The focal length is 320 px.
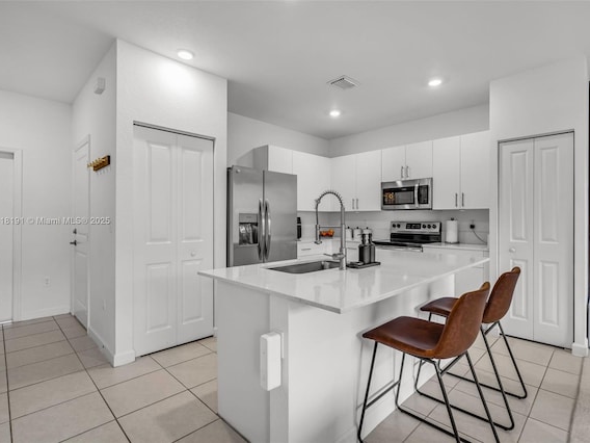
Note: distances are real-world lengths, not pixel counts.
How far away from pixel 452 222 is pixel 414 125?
1.60 m

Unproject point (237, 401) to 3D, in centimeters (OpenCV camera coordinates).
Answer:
(-32, 101, 182)

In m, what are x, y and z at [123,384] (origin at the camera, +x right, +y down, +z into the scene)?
(-1.25, 1.19, 2.41)

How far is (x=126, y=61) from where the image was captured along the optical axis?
272 centimetres

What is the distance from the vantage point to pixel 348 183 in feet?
17.3

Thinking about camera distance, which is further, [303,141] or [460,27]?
[303,141]

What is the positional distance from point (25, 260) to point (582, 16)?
5954 millimetres

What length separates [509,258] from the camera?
10.6ft

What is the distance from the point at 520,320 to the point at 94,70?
497cm

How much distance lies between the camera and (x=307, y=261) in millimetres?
2348

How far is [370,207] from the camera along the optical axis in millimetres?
4978

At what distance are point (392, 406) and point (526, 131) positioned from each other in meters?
2.85

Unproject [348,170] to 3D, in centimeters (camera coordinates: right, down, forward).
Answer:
(89, -85, 526)

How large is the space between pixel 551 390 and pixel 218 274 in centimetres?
245

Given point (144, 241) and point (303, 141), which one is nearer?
point (144, 241)

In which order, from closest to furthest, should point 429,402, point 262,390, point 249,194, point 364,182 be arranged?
point 262,390 → point 429,402 → point 249,194 → point 364,182

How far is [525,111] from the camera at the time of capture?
10.1 feet

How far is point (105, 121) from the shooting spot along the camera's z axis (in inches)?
117

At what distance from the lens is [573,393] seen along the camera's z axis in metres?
2.16

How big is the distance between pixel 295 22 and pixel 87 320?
350cm

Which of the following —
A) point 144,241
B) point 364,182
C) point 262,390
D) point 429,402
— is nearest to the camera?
point 262,390

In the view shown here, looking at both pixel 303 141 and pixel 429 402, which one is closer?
pixel 429 402

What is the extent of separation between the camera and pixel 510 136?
317cm
